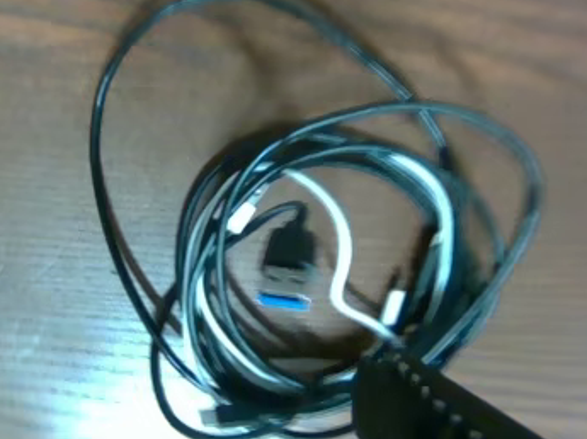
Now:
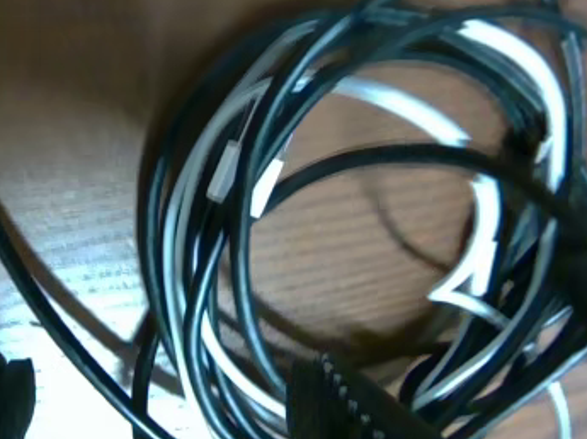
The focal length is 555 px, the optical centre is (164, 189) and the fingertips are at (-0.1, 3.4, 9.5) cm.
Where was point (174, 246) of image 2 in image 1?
[194, 246]
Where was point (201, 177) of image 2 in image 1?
[215, 209]
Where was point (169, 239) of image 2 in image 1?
[192, 241]
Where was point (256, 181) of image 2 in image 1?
[231, 213]
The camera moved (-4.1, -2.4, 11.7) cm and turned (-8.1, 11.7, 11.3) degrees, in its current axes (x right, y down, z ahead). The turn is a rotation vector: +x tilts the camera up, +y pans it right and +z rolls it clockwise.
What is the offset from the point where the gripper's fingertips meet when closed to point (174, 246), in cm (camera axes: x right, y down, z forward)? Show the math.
In image 1: (194, 246)
Lens distortion: small
With the camera's turn undone = (194, 246) rotated by (8.1, -11.7, -11.3) degrees = (84, 172)
Parallax in x = 84 - 174 = -90 px
Pixels from centre = 84 - 164 = -80 px
Depth = (focal length × move right - pixels from centre × move ahead) / parallax = (555 × (-4.1) - (-80) × 11.7) / (-90) = (-2275.5 - (-936)) / (-90) = -1339.5 / (-90) = 14.9 cm
Right of the camera = (x - centre x) × depth / focal length = (174 - 164) × 14.9 / 555 = 0.3 cm
Down from the camera = (y - centre y) × depth / focal length = (246 - 189) × 14.9 / 555 = 1.5 cm
From the fingertips = (right, down, depth) - fingertips = (0.3, 1.5, 14.9) - (-0.1, 3.4, 9.5) = (0.4, -1.9, 5.4) cm
Would closing now pinch that exact spot? no
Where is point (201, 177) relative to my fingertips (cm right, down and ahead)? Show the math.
In image 1: (215, 209)
Lens distortion: small
With the camera's turn undone = (215, 209) rotated by (8.1, -11.7, -11.3) degrees = (97, 131)
Parallax in x = 97 - 201 = -104 px
Pixels from centre = 97 - 164 = -67 px
Depth = (focal length × move right - pixels from centre × move ahead) / parallax = (555 × (-4.1) - (-67) × 11.7) / (-104) = (-2275.5 - (-783.9)) / (-104) = -1491.6 / (-104) = 14.3 cm
Right of the camera = (x - centre x) × depth / focal length = (201 - 164) × 14.3 / 555 = 1.0 cm
Down from the camera = (y - centre y) × depth / focal length = (177 - 189) × 14.3 / 555 = -0.3 cm
From the fingertips = (right, down, depth) - fingertips = (1.0, -0.3, 14.3) - (-0.1, 3.4, 9.5) = (1.1, -3.7, 4.8) cm
Would closing now pinch that exact spot? no
